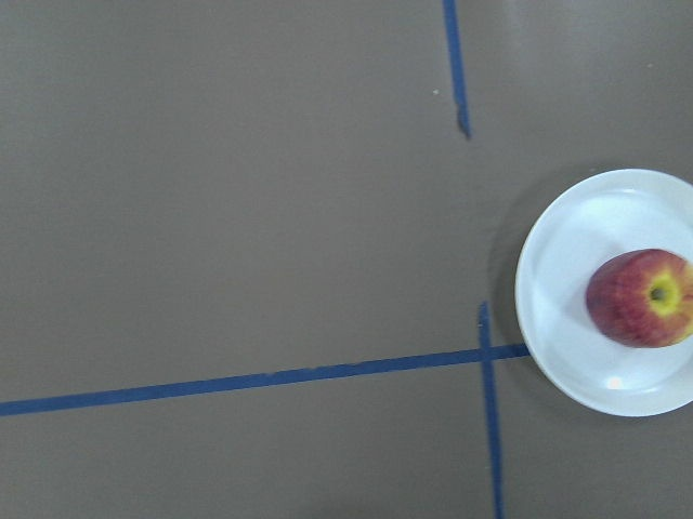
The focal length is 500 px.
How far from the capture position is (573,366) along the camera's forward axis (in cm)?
38.3

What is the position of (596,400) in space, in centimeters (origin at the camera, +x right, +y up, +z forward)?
(18.8, -10.5, 37.7)

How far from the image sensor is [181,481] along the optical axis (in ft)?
1.216

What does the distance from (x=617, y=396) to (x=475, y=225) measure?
0.168 meters

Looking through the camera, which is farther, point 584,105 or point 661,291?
point 584,105

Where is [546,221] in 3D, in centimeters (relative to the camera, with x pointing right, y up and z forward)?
(15.2, 3.1, 38.2)

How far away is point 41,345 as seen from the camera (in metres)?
0.373

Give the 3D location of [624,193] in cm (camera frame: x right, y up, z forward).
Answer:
(21.7, 5.4, 39.2)

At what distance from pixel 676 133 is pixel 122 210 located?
445 millimetres

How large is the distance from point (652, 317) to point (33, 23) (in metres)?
0.503

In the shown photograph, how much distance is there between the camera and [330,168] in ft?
1.288

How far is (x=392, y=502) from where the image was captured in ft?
1.235

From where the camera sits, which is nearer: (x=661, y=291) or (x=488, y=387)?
(x=661, y=291)

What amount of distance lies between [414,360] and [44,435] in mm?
279

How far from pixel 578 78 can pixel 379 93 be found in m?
0.164

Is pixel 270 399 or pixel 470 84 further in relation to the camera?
pixel 470 84

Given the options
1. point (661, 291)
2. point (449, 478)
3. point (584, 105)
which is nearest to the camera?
point (661, 291)

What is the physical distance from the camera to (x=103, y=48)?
15.35 inches

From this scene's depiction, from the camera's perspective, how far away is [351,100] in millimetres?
397

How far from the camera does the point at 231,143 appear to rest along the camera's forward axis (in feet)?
1.279

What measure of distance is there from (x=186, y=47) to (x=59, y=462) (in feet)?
1.078

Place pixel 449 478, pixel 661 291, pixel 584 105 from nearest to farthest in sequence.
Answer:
pixel 661 291 < pixel 449 478 < pixel 584 105

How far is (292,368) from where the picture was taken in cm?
38.0
